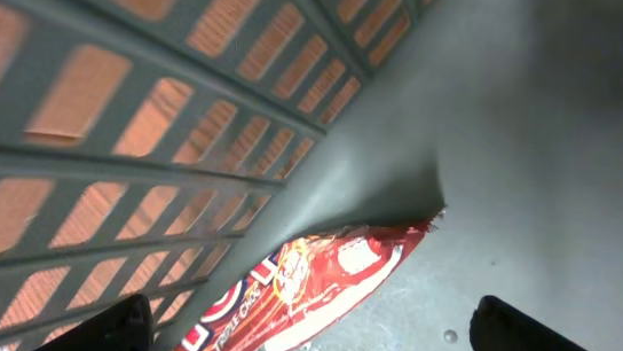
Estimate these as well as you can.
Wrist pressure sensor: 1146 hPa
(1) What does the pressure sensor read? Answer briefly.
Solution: 1146 hPa
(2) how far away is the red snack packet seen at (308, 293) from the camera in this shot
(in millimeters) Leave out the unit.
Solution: 188
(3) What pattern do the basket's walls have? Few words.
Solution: Rows of slotted openings
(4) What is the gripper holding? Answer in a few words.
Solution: Nothing
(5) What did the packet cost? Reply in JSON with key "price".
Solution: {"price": "can't tell from the photo"}
